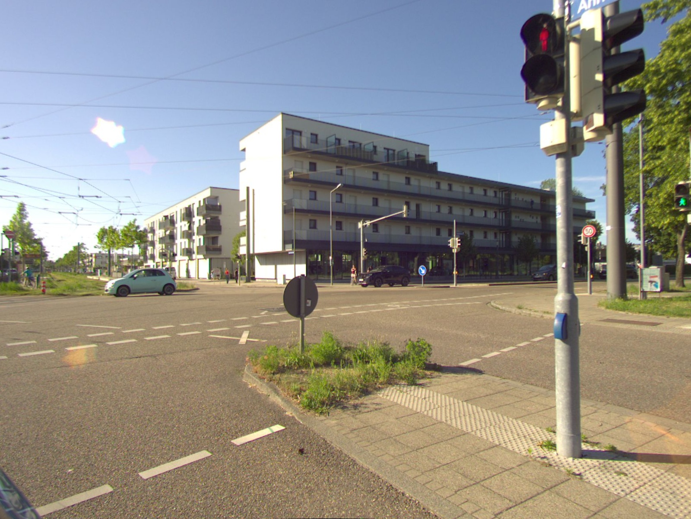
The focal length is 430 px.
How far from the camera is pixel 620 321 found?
1034cm

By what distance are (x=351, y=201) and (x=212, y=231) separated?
2519 cm

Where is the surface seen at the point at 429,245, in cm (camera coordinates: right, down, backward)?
(974, -158, -5073)

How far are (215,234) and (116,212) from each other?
21378 millimetres

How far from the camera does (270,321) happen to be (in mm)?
10795

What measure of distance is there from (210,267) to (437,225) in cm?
3301

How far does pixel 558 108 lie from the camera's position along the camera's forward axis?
2995 millimetres

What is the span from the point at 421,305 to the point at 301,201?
2980 centimetres

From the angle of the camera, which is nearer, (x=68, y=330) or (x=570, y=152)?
(x=570, y=152)

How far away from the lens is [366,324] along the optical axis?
10.3m

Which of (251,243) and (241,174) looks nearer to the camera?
(251,243)

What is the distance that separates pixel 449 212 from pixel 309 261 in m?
22.6

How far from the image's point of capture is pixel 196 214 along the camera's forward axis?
70.1 m

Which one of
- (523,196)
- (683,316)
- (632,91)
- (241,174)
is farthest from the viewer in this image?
(523,196)

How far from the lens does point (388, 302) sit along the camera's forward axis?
1625 cm

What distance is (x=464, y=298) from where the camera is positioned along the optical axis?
19629 millimetres

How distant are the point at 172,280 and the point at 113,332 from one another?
49.1 feet

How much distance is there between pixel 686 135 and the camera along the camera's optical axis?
35.8ft

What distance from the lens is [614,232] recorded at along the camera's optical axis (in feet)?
48.2

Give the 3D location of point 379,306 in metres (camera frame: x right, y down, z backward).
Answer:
(1.14, 1.54, -14.58)

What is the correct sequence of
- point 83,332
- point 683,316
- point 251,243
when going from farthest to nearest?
1. point 251,243
2. point 683,316
3. point 83,332

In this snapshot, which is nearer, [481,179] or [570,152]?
[570,152]

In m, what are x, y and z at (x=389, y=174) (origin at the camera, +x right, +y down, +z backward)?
(5.06, -9.53, -49.78)
